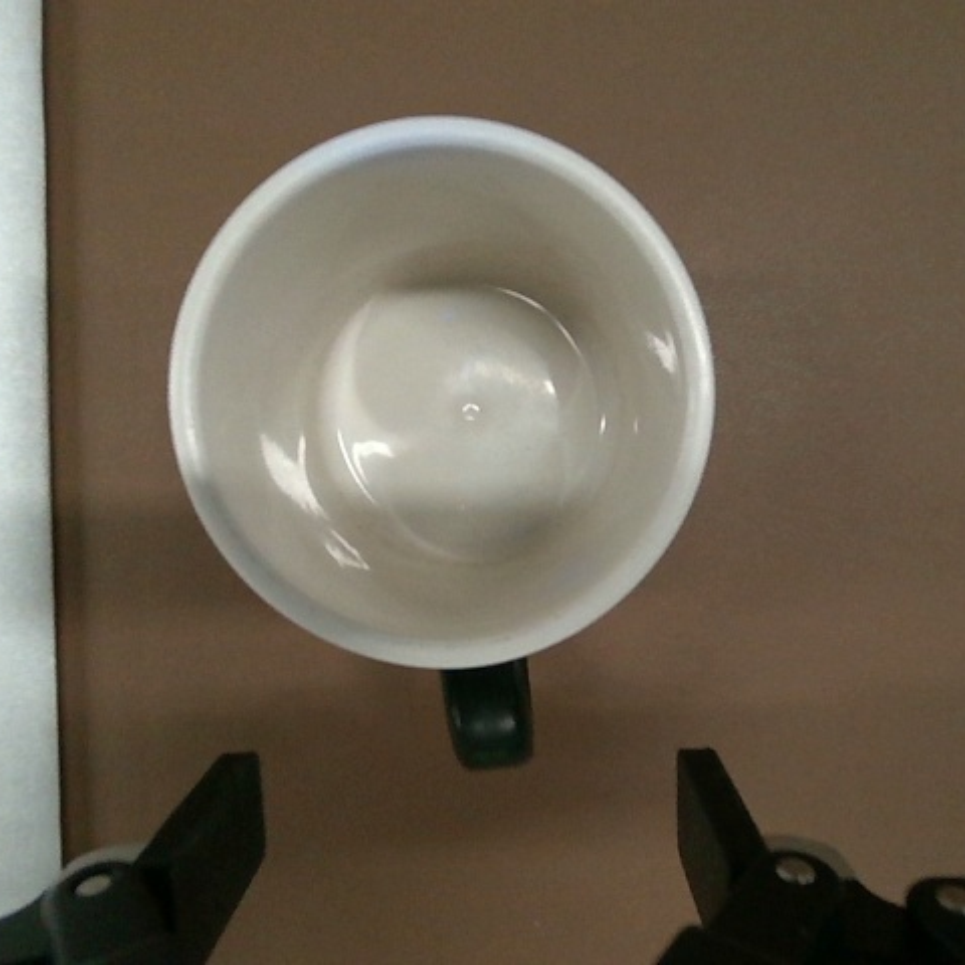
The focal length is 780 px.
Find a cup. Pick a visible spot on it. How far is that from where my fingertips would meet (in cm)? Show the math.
Where the fingertips would meet: pixel (470, 769), depth ≈ 16.4 cm
Cup: pixel (443, 366), depth ≈ 21.8 cm
Ahead = object depth - fingertip depth = 21.8 - 16.4 = 5.4 cm
Right of the fingertips ≈ -1.1 cm
Down from the fingertips ≈ -9.3 cm
Total distance = √(ahead² + right² + down²) = √(5.4² + (-1.1)² + (-9.3)²) = 10.8 cm
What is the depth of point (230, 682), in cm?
22.4
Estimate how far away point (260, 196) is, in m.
0.13
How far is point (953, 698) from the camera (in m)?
0.23
